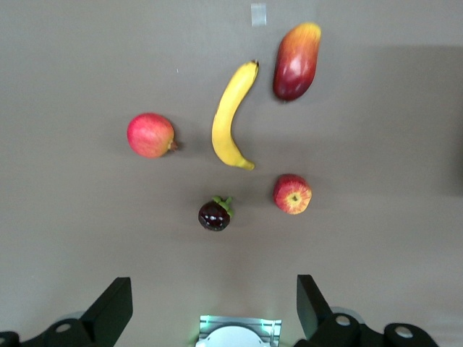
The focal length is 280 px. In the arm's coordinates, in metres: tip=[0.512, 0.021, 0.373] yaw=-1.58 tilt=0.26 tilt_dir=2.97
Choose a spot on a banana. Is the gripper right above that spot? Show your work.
Banana: at (226, 148)
Where the gripper would land: (236, 139)
Gap right in the picture ≈ -0.017 m
Gap up in the picture ≈ -0.007 m
Picture right, in the arm's axes = (cos(yaw), sin(yaw)) = (cos(-1.58), sin(-1.58)) = (-0.009, -1.000)
Picture up, in the arm's axes = (-sin(yaw), cos(yaw)) = (1.000, -0.009)
Move = gap right × picture right + gap up × picture up = -0.017 × (-0.009, -1.000) + (-0.007) × (1.000, -0.009) = (-0.007, 0.017) m
Target = tip + move = (0.512, 0.021) + (-0.007, 0.017) = (0.505, 0.038) m
Length of the move = √((-0.007)² + 0.017²) = 0.018 m
Lined up (within 0.02 m)? 0.018 < 0.02, so yes
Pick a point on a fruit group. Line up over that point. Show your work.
Fruit group: at (298, 50)
Where the gripper would land: (236, 139)
Gap right in the picture ≈ 0.099 m
Gap up in the picture ≈ 0.148 m
Picture right, in the arm's axes = (cos(yaw), sin(yaw)) = (cos(-1.58), sin(-1.58)) = (-0.009, -1.000)
Picture up, in the arm's axes = (-sin(yaw), cos(yaw)) = (1.000, -0.009)
Move = gap right × picture right + gap up × picture up = 0.099 × (-0.009, -1.000) + 0.148 × (1.000, -0.009) = (0.147, -0.100) m
Target = tip + move = (0.512, 0.021) + (0.147, -0.100) = (0.659, -0.079) m
Length of the move = √(0.147² + (-0.100)²) = 0.178 m
Lined up already (within 0.02 m)? 0.178 ≥ 0.02, so no
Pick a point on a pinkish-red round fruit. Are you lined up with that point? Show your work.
Pinkish-red round fruit: at (150, 131)
Where the gripper would land: (236, 139)
Gap right in the picture ≈ -0.138 m
Gap up in the picture ≈ 0.030 m
Picture right, in the arm's axes = (cos(yaw), sin(yaw)) = (cos(-1.58), sin(-1.58)) = (-0.009, -1.000)
Picture up, in the arm's axes = (-sin(yaw), cos(yaw)) = (1.000, -0.009)
Move = gap right × picture right + gap up × picture up = -0.138 × (-0.009, -1.000) + 0.030 × (1.000, -0.009) = (0.031, 0.138) m
Target = tip + move = (0.512, 0.021) + (0.031, 0.138) = (0.543, 0.159) m
Length of the move = √(0.031² + 0.138²) = 0.141 m
Lined up (within 0.02 m)? 0.141 ≥ 0.02, so no
